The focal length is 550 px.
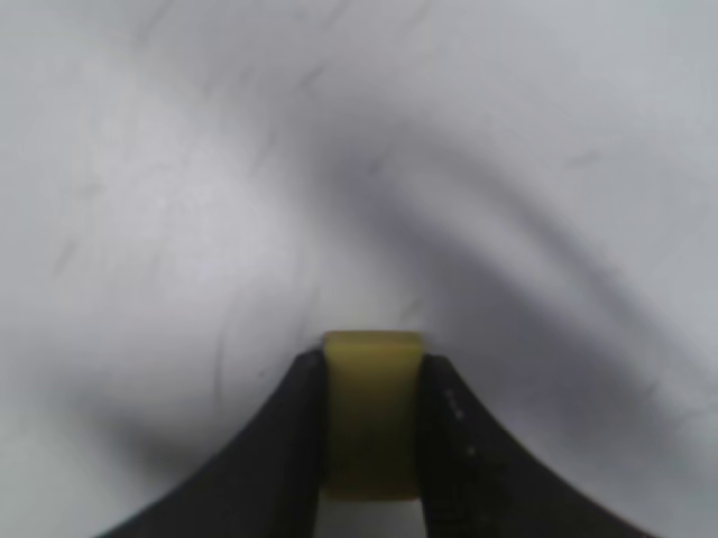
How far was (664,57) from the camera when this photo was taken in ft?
0.392

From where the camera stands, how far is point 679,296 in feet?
0.415

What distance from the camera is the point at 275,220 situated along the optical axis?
0.119 metres

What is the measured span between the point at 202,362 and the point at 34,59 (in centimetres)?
7.1

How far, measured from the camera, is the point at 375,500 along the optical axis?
11.6 cm

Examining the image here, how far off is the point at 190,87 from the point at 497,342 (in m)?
0.086

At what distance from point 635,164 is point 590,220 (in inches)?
0.61

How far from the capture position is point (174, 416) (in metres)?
0.123

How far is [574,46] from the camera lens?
118 mm

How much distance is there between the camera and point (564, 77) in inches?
4.67

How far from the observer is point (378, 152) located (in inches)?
4.66

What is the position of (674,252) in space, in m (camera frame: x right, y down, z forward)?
(0.071, 0.001, 0.125)

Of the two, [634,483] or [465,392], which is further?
[634,483]

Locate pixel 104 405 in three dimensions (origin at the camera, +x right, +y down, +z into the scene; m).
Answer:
(-0.055, 0.034, 0.121)

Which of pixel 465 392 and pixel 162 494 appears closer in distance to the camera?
pixel 465 392

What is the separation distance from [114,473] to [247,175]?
0.238 ft

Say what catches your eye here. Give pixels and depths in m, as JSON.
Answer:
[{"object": "small yellow eraser", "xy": [371, 421], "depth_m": 0.114}]
